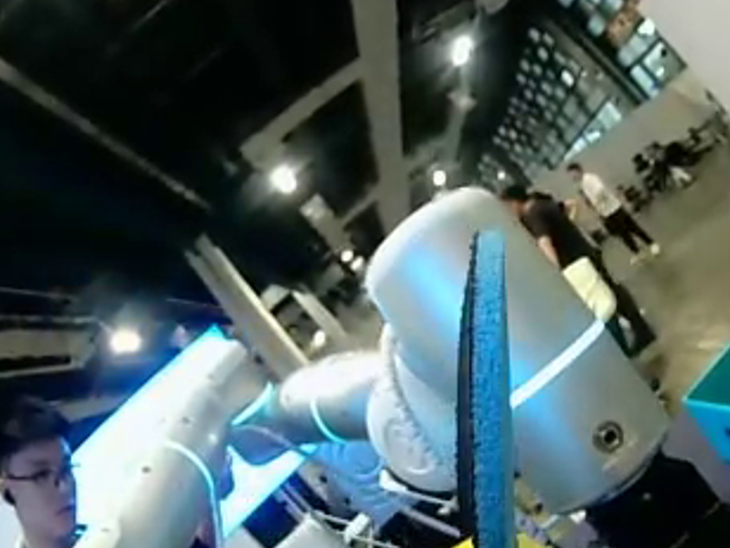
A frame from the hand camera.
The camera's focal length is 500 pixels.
**Question:** Estimate depth: point x=247, y=36.
**Answer:** 529 cm.

**Question:** what depth is point x=503, y=103 at
**Answer:** 768 cm.

**Question:** Which one is more in the foreground, point x=631, y=17 or point x=456, y=304?
**Answer:** Point x=456, y=304.

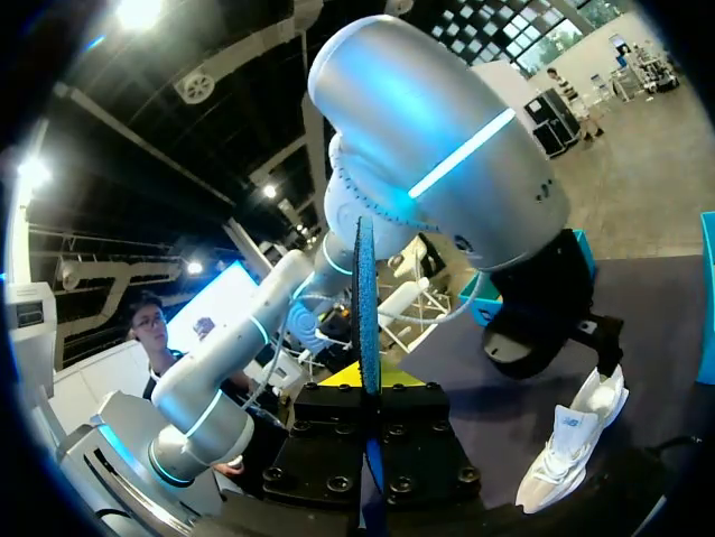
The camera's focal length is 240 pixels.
**Question:** Estimate depth: point x=317, y=324.
**Answer:** 294 cm.

**Question:** what depth is point x=279, y=91 at
**Answer:** 410 cm.

**Question:** Which one is more in the foreground, point x=332, y=112 or point x=306, y=320?
**Answer:** Point x=332, y=112.

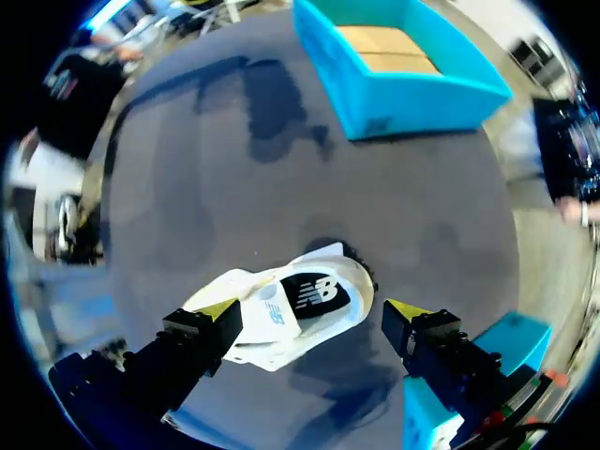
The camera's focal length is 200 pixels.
**Question:** Estimate depth: point x=307, y=266.
**Answer:** 19 cm.

**Question:** what depth is point x=481, y=247 at
**Answer:** 26 cm.

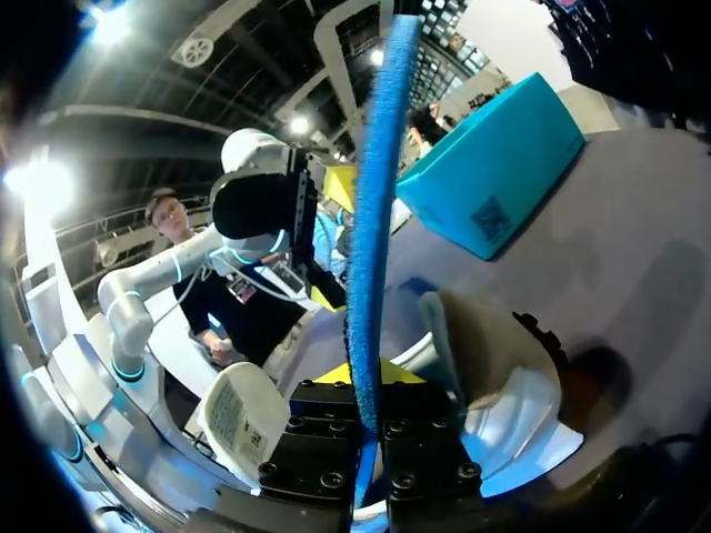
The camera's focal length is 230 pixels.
**Question:** Estimate depth: point x=228, y=103.
**Answer:** 355 cm.

**Question:** what depth is point x=488, y=190 at
**Answer:** 25 cm.

